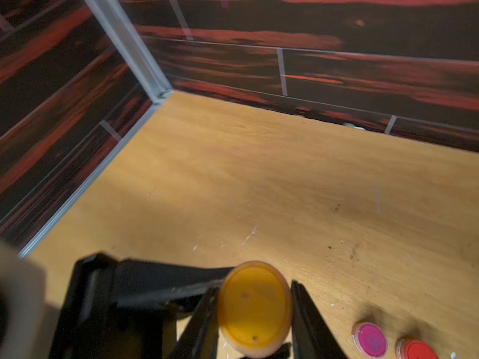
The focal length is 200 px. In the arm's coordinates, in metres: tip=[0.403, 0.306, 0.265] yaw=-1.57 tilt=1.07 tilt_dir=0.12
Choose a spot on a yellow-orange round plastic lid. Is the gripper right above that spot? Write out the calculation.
Yellow-orange round plastic lid: at (254, 310)
Spot straight below the gripper: (249, 296)
Gap right in the picture ≈ 0.004 m
Gap up in the picture ≈ -0.006 m
Picture right, in the arm's axes = (cos(yaw), sin(yaw)) = (cos(-1.57), sin(-1.57)) = (0.001, -1.000)
Picture up, in the arm's axes = (-sin(yaw), cos(yaw)) = (1.000, 0.001)
Move = gap right · picture right + gap up · picture up = 0.004 · (0.001, -1.000) + (-0.006) · (1.000, 0.001) = (-0.006, -0.004) m
New position = tip + move = (0.403, 0.306) + (-0.006, -0.004) = (0.397, 0.302) m
Length of the move = √((-0.006)² + (-0.004)²) = 0.007 m
Lined up (within 0.02 m)? 0.007 < 0.02, so yes
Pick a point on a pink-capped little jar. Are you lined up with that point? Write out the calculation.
Pink-capped little jar: at (369, 339)
Spot straight below the gripper: (249, 296)
Gap right in the picture ≈ 0.098 m
Gap up in the picture ≈ -0.020 m
Picture right, in the arm's axes = (cos(yaw), sin(yaw)) = (cos(-1.57), sin(-1.57)) = (0.001, -1.000)
Picture up, in the arm's axes = (-sin(yaw), cos(yaw)) = (1.000, 0.001)
Move = gap right · picture right + gap up · picture up = 0.098 · (0.001, -1.000) + (-0.020) · (1.000, 0.001) = (-0.020, -0.098) m
New position = tip + move = (0.403, 0.306) + (-0.020, -0.098) = (0.383, 0.208) m
Length of the move = √((-0.020)² + (-0.098)²) = 0.100 m
Lined up (within 0.02 m)? 0.100 ≥ 0.02, so no
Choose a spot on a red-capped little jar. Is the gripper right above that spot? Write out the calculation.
Red-capped little jar: at (417, 352)
Spot straight below the gripper: (249, 296)
Gap right in the picture ≈ 0.145 m
Gap up in the picture ≈ -0.031 m
Picture right, in the arm's axes = (cos(yaw), sin(yaw)) = (cos(-1.57), sin(-1.57)) = (0.001, -1.000)
Picture up, in the arm's axes = (-sin(yaw), cos(yaw)) = (1.000, 0.001)
Move = gap right · picture right + gap up · picture up = 0.145 · (0.001, -1.000) + (-0.031) · (1.000, 0.001) = (-0.031, -0.145) m
New position = tip + move = (0.403, 0.306) + (-0.031, -0.145) = (0.372, 0.161) m
Length of the move = √((-0.031)² + (-0.145)²) = 0.148 m
Lined up (within 0.02 m)? 0.148 ≥ 0.02, so no
